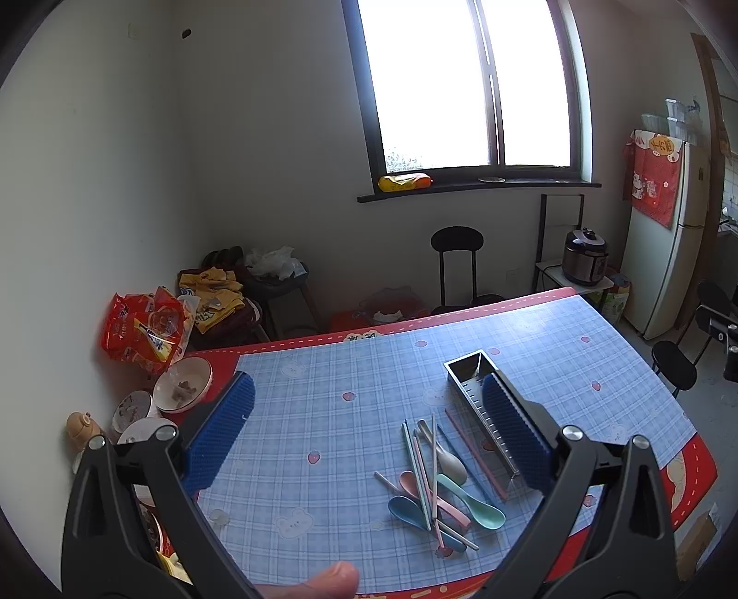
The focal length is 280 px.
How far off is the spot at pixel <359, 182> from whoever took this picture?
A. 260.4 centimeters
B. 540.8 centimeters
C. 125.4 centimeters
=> C
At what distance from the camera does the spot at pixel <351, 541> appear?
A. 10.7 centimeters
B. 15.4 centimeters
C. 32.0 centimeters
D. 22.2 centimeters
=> C
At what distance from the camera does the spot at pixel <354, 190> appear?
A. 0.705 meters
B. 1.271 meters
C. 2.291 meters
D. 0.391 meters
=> B
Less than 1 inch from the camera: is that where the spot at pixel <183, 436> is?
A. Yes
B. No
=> B
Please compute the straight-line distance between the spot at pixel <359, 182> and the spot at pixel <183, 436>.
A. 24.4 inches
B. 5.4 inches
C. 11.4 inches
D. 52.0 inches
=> D
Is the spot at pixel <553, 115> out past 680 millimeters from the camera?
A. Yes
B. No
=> A
